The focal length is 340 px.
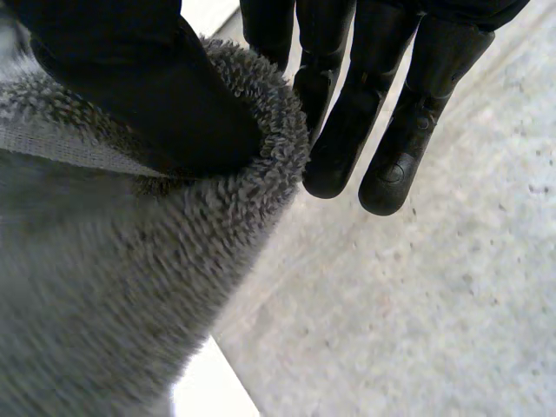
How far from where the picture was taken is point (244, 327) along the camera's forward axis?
25.01 inches

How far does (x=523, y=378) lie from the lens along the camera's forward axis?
0.458 meters

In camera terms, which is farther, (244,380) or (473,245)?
(244,380)

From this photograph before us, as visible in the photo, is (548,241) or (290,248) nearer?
(548,241)

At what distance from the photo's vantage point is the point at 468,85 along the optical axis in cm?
58.1

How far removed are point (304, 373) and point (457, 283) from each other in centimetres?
28.5

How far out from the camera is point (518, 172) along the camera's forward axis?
52.0cm

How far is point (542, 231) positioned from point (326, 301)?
339mm

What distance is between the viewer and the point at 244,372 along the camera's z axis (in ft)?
2.012

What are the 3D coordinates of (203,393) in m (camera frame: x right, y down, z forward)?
(-0.110, 0.291, 0.526)

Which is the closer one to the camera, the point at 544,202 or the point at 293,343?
the point at 544,202

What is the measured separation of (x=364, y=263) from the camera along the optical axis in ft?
1.896

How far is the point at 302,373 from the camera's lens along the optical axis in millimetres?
573

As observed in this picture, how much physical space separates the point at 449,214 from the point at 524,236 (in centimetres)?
10.4

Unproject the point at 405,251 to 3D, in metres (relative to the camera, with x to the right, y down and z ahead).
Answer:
(0.213, 0.075, 0.557)

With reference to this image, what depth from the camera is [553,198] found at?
0.494 meters

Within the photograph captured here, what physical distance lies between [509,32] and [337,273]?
504 millimetres

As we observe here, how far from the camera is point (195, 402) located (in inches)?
19.66

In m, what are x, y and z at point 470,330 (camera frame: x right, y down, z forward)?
(0.285, 0.182, 0.495)

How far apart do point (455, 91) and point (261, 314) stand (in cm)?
52.3

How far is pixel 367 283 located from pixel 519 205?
25.7cm
